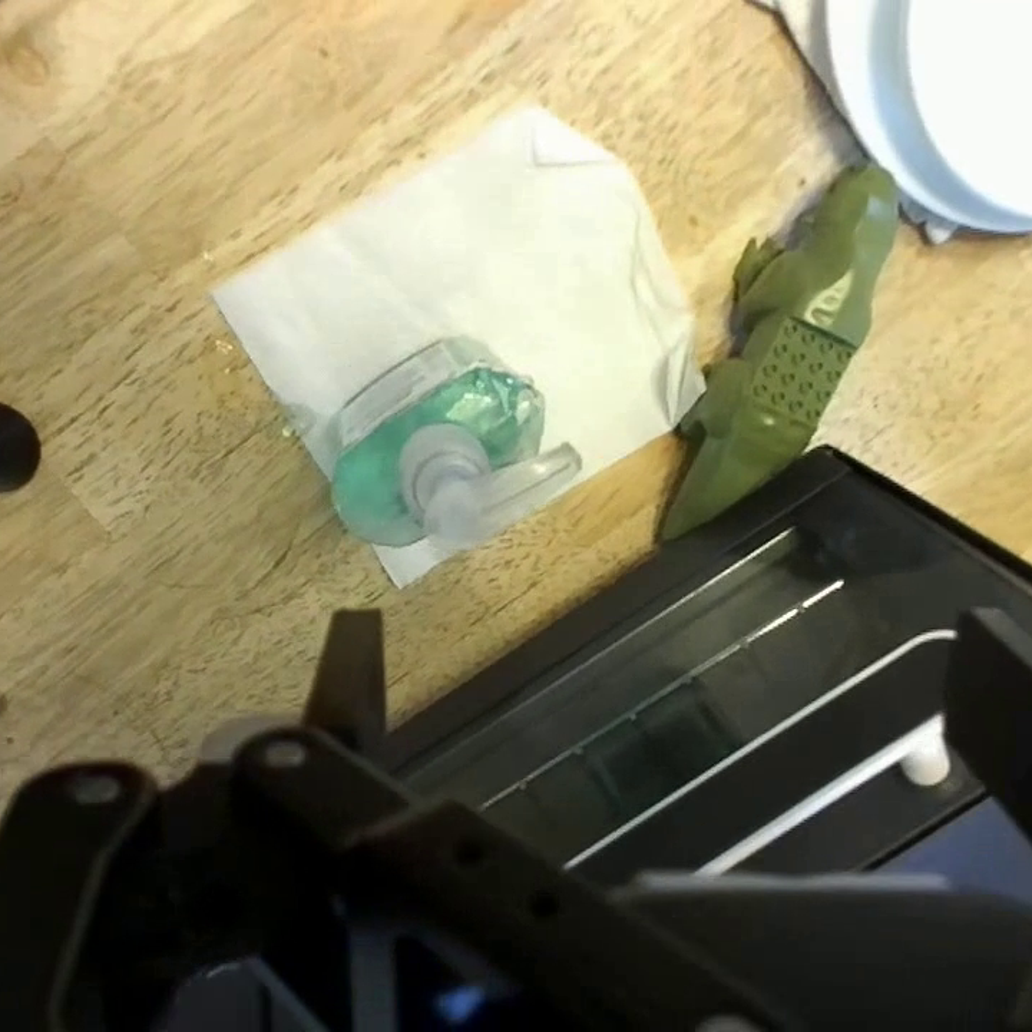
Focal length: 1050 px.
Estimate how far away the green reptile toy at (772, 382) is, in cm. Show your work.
Actual size ≈ 13.4 cm
Edge pixels: (730, 505), (846, 173)
Apparent size = sqrt((846 - 730)^2 + (505 - 173)^2) = 352 px
Distance from the camera = focal length * actual size / apparent size = 1050 * 13.4 / 352 = 40.0 cm
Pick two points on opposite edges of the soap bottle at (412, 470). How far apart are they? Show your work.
Actual size ≈ 7.4 cm
Edge pixels: (340, 516), (538, 391)
Apparent size = sqrt((538 - 340)^2 + (516 - 391)^2) = 234 px
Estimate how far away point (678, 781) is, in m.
0.36
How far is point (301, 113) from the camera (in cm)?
39.7
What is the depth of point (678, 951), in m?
0.08
